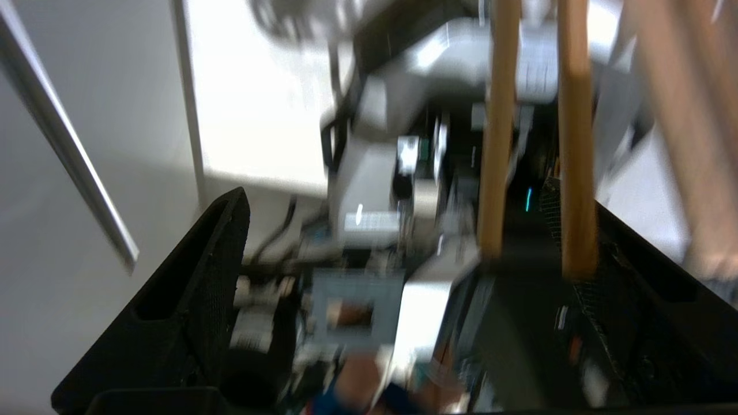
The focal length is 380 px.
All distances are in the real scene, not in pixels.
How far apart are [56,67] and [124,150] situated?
0.187m

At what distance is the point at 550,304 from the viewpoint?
0.374 meters

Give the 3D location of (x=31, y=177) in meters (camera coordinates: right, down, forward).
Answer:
(-0.298, -0.031, 0.328)

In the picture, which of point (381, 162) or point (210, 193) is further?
point (210, 193)

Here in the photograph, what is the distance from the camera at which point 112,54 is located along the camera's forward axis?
0.441 meters

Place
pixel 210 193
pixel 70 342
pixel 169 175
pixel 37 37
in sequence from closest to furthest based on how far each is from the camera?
pixel 37 37 < pixel 70 342 < pixel 169 175 < pixel 210 193

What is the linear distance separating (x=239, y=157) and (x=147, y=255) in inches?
16.37

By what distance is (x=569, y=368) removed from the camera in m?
0.330

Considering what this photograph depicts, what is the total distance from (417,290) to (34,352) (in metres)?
0.393

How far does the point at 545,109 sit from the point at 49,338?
2.309ft

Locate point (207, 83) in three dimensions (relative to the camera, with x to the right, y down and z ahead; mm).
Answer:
(-349, -284, 814)

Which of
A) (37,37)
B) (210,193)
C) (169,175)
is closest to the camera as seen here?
(37,37)

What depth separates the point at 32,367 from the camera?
14.76 inches

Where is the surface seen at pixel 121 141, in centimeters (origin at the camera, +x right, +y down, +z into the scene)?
(-33.5, -9.8, 50.4)

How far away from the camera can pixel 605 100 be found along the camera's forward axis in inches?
22.07

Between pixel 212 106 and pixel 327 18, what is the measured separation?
1.165ft

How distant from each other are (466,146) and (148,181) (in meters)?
0.554

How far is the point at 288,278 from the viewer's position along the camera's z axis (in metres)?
0.401

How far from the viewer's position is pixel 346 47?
0.751 m

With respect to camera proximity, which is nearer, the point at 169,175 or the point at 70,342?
the point at 70,342

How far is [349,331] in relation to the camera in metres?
0.453

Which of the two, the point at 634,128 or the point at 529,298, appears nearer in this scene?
the point at 529,298

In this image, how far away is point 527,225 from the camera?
0.482 m
